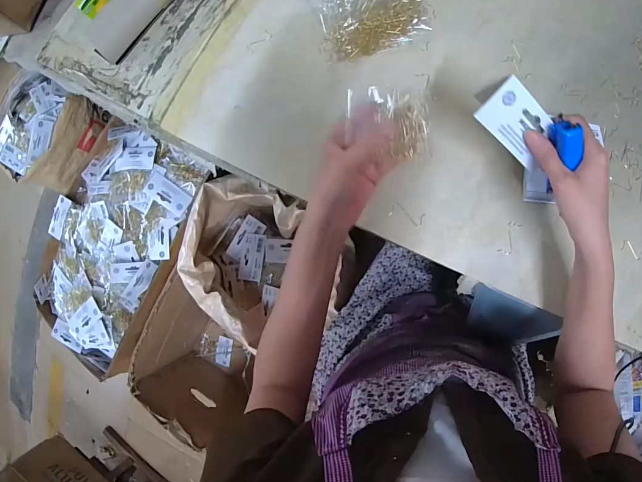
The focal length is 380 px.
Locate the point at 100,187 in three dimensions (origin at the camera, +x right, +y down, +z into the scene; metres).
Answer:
(-0.500, -0.105, 0.731)

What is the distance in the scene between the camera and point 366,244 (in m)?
0.69

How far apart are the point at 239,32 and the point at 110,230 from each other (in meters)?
0.50

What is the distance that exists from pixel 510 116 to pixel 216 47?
391 mm

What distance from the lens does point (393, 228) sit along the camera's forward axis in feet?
1.35

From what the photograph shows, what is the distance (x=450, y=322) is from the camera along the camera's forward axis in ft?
1.75

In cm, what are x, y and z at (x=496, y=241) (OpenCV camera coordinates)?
(19.7, 0.3, 39.3)

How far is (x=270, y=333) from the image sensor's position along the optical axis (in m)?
0.39

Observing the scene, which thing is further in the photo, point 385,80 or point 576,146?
point 385,80

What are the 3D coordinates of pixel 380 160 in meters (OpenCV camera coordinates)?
(0.060, -0.081, 0.372)

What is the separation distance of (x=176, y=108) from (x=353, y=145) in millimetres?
263

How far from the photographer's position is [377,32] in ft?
1.32

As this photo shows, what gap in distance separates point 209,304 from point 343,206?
0.39 m

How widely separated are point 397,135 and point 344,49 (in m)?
0.15

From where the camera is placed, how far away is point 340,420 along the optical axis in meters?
0.29

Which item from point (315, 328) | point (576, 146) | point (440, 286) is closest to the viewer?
point (576, 146)

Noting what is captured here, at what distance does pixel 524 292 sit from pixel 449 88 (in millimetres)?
261

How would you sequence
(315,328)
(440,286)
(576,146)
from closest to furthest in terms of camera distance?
(576,146) < (315,328) < (440,286)

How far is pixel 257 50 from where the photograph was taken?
443 millimetres

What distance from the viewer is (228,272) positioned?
32.31 inches

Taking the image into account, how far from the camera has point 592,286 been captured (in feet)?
0.90

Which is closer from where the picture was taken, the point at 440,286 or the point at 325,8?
the point at 325,8

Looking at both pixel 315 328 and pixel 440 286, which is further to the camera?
pixel 440 286
